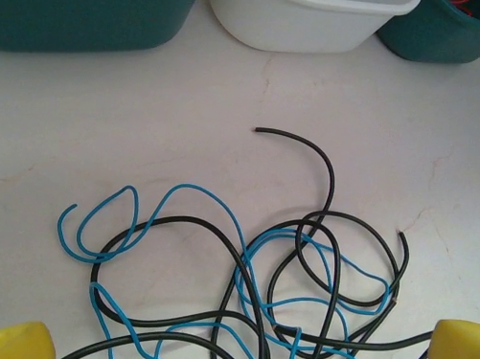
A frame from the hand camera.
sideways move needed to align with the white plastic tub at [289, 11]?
1.3 inches to the right
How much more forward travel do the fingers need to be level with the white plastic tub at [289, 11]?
~7.7 inches
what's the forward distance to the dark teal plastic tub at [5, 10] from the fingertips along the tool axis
~4.7 inches
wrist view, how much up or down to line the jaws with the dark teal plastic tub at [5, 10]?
3.0 inches up
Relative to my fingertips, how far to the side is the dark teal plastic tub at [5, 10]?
4.2 inches to the left
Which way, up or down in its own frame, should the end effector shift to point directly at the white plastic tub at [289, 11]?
up
